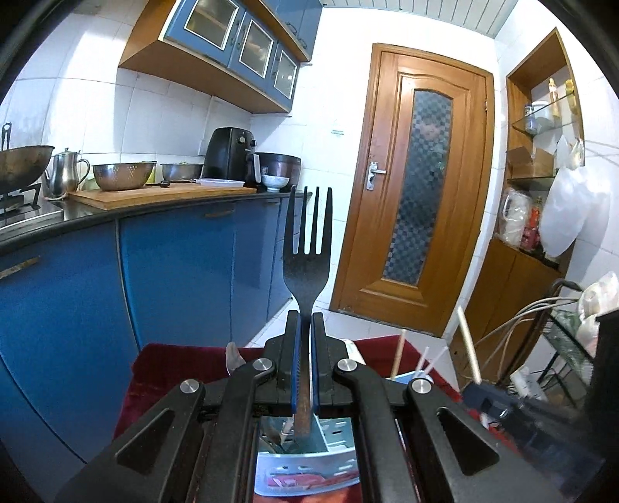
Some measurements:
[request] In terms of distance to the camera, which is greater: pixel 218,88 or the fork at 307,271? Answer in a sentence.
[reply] Comparing how far pixel 218,88 and the fork at 307,271 are from the camera, the farther is pixel 218,88.
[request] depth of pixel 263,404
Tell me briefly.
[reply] The range from the camera to pixel 263,404 is 6.4 cm.
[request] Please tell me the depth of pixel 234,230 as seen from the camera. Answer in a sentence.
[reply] From the viewpoint of this photo, pixel 234,230 is 84.3 cm away.
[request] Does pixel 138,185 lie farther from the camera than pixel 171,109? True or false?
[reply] False
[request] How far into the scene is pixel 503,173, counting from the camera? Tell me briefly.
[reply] Along the camera's viewing axis, pixel 503,173 is 101.2 cm out.
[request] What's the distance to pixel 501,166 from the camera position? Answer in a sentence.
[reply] From the viewpoint of this photo, pixel 501,166 is 102.6 cm away.
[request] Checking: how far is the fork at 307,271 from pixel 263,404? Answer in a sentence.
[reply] Pixel 263,404 lies at a distance from the fork at 307,271 of about 7.6 cm.
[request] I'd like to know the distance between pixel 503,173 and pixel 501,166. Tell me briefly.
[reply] distance from pixel 503,173 to pixel 501,166 is roughly 5.8 cm
